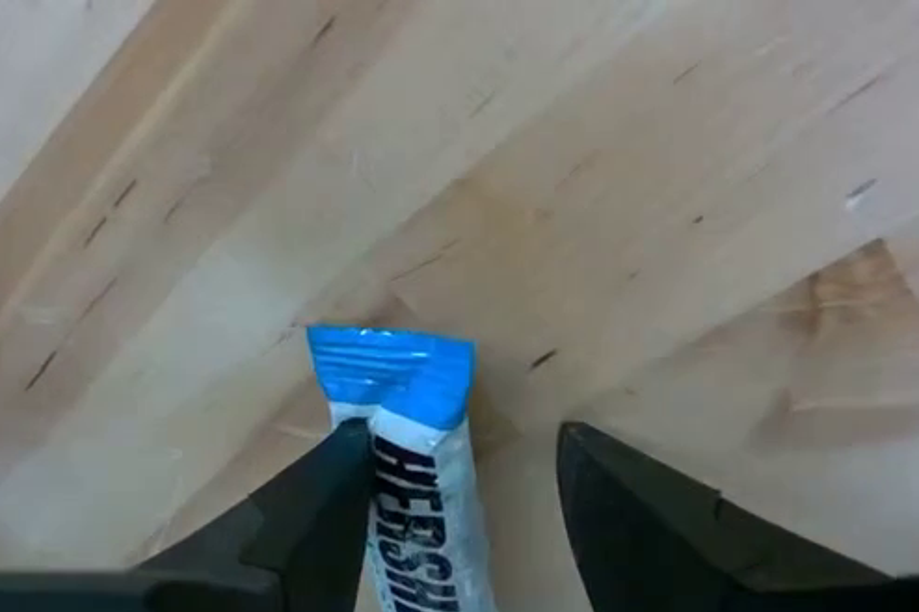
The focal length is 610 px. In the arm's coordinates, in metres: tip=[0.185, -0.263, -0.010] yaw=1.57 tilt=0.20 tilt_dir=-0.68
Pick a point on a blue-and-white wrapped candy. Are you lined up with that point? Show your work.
Blue-and-white wrapped candy: pixel (402, 488)
Spot straight below the gripper: (466, 445)
Error right in the image ≈ -0.010 m
Error up in the image ≈ 0.001 m
Image right, in the arm's axes = (cos(yaw), sin(yaw)) = (cos(1.57), sin(1.57)) = (0.001, 1.000)
Image up, in the arm's axes = (-sin(yaw), cos(yaw)) = (-1.000, 0.001)
Move = error right · image right + error up · image up = -0.010 · (0.001, 1.000) + 0.001 · (-1.000, 0.001) = (-0.001, -0.010) m
Goal = tip + move = (0.185, -0.263) + (-0.001, -0.010) = (0.184, -0.273) m
Length of the move = √((-0.001)² + (-0.010)²) = 0.010 m
Lined up (within 0.02 m)? 0.010 < 0.02, so yes
